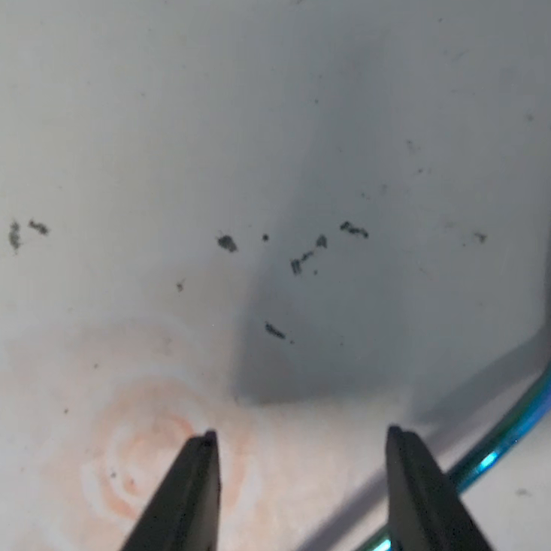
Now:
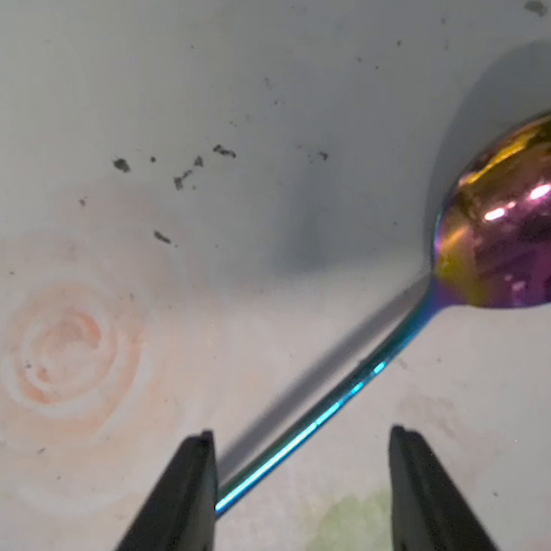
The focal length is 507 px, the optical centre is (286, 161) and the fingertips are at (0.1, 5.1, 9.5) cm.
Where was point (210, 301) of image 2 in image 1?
[332, 410]
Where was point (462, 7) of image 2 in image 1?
out of view
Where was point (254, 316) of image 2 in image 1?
[378, 423]
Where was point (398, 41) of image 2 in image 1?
out of view
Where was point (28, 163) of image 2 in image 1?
[116, 238]
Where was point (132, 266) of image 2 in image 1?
[238, 364]
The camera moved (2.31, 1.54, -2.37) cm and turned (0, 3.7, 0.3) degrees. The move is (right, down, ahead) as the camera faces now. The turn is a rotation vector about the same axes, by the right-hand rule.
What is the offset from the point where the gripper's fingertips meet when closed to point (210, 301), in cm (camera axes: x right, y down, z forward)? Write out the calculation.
In image 1: (332, 410)
Lens distortion: small
Corrected for the turn = (332, 410) rotated by (0, -3.7, -0.3) degrees = (300, 409)
Shift in y = 409 - 301 = 108 px
Pixels from centre = 409 - 161 = 248 px
Depth = (focal length * move down - pixels from centre * move ahead) / shift = (507 * 1.54 - 248 * (-2.37)) / 108 = (780.78 - (-587.76)) / 108 = 1368.54 / 108 = 12.7 cm
Right of the camera ≈ -1.9 cm
Down from the camera ≈ 3.3 cm
From the fingertips = (right, down, depth) - fingertips = (-1.9, 3.3, 12.7) - (0.1, 5.1, 9.5) = (-2.0, -1.8, 3.2) cm
Would closing now pinch that exact spot? no
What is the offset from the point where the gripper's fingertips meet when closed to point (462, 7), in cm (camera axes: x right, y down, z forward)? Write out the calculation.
In image 1: out of view, so can't triangulate
Depth by eye ≈ 12.4 cm
Right of the camera ≈ 4.3 cm
Down from the camera ≈ -3.5 cm
From the fingertips = (right, down, depth) - fingertips = (4.3, -3.5, 12.4) - (0.1, 5.1, 9.5) = (4.2, -8.6, 2.9) cm
Would closing now pinch that exact spot? no
